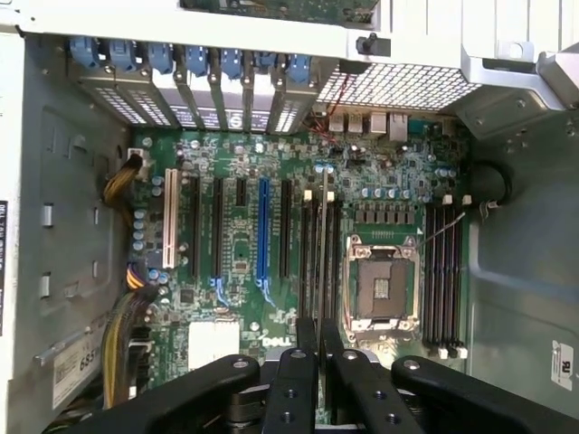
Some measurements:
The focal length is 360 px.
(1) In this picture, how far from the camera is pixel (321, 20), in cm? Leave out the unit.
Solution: 31.2
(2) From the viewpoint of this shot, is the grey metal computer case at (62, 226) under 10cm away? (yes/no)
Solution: no
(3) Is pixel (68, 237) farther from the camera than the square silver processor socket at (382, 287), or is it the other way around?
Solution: square silver processor socket at (382, 287)
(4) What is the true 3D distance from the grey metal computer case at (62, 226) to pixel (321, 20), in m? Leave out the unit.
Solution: 0.264
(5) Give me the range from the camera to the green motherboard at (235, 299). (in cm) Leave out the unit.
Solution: 32.9
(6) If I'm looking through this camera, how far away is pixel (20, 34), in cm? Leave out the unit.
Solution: 16.9
